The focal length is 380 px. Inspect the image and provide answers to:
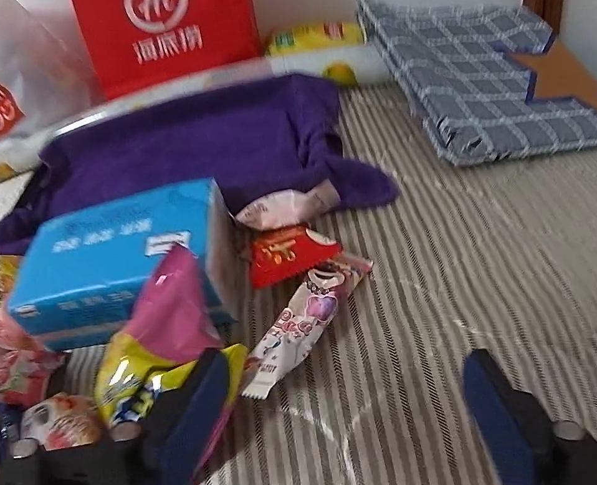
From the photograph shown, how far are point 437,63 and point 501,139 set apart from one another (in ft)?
0.444

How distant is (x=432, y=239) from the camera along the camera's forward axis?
0.259 metres

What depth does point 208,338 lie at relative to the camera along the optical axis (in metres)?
0.178

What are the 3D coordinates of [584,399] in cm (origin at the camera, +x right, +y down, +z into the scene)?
(15.8, 8.9, 15.8)

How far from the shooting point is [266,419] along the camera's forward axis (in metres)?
0.190

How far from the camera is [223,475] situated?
0.562 feet

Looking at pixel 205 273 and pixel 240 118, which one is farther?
pixel 240 118

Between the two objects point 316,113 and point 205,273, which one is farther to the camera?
point 316,113

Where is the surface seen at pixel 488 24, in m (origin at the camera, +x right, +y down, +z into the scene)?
(0.252, -0.307, 0.421)

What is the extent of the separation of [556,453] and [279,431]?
0.500ft

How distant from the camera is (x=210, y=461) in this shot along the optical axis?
177mm

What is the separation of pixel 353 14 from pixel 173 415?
1.965ft

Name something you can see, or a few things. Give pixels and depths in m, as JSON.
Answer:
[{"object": "folded checked cloth", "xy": [490, 82], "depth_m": 0.355}, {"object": "long white packet", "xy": [303, 325], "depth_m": 0.198}, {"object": "pink-and-yellow bag", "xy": [166, 331], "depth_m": 0.167}]

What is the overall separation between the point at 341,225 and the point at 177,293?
0.142 meters

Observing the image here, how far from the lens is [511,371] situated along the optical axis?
7.14 inches

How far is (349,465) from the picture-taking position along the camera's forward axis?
166mm

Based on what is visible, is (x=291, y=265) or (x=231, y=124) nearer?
(x=291, y=265)

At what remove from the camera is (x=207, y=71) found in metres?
0.429
